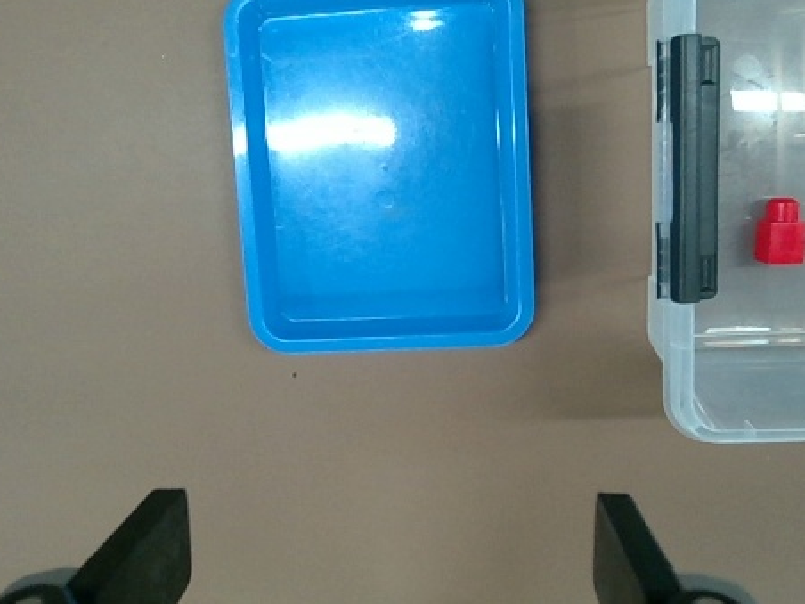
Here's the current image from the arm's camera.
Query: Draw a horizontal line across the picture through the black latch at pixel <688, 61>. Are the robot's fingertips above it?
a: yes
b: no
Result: b: no
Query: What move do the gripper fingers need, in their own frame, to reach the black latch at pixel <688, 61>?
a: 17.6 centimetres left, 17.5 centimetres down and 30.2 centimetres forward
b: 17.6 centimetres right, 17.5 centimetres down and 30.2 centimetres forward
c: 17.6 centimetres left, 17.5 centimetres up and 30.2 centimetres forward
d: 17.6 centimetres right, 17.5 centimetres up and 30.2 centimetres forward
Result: d: 17.6 centimetres right, 17.5 centimetres up and 30.2 centimetres forward
